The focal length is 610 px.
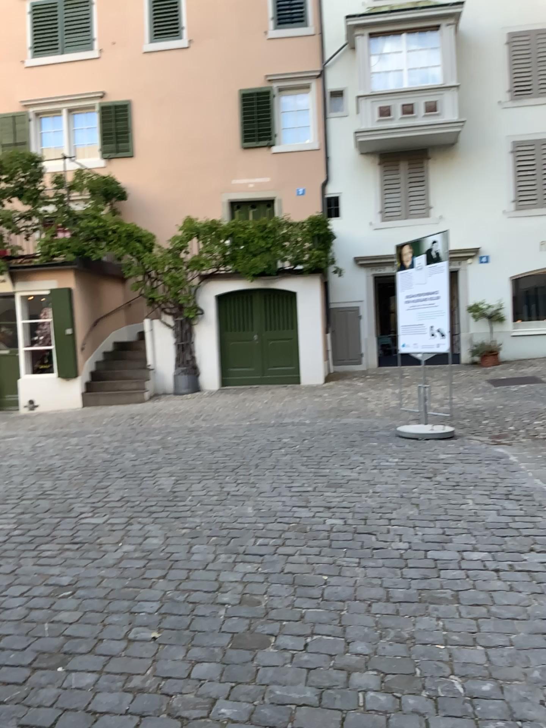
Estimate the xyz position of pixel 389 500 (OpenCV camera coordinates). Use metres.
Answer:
(0.85, 1.05, 4.38)

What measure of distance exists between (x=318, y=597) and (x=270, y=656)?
55 centimetres

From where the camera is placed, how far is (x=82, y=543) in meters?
3.80

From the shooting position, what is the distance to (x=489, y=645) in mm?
2461

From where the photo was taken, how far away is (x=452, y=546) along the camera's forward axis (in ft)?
11.5

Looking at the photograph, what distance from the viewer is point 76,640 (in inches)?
103

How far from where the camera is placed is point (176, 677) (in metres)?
2.33

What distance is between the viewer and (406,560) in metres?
3.34

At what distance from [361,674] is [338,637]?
0.91 ft

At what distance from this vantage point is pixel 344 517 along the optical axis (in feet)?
13.3

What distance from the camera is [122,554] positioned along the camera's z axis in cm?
357

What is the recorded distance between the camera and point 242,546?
11.9ft

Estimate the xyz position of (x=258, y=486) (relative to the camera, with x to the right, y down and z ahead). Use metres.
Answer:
(-0.11, 1.06, 4.92)

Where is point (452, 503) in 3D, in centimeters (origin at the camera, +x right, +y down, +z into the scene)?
(126, 103, 424)
